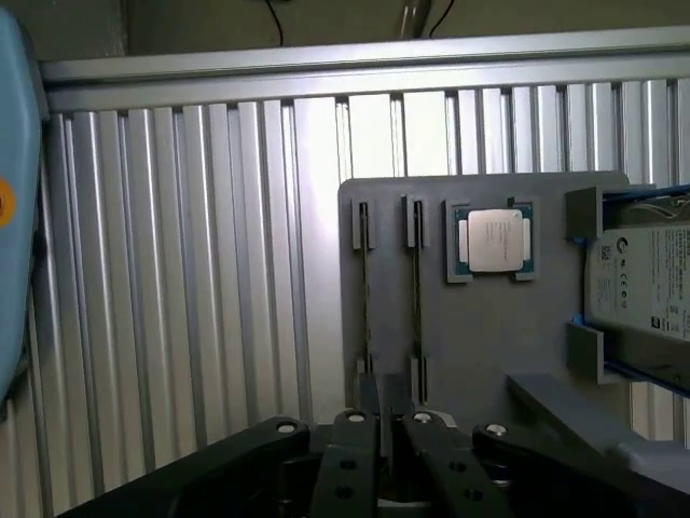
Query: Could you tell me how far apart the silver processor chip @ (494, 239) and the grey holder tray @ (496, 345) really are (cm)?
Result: About 7.8 cm.
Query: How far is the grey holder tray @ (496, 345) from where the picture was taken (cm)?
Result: About 30.5 cm.
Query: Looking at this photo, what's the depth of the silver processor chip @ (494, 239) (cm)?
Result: About 28.8 cm.
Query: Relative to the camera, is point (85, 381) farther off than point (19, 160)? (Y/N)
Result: Y.
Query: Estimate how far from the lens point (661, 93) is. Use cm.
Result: About 30.7 cm.
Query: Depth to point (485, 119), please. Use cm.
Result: About 30.8 cm.
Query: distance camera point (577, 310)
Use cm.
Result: About 30.4 cm.
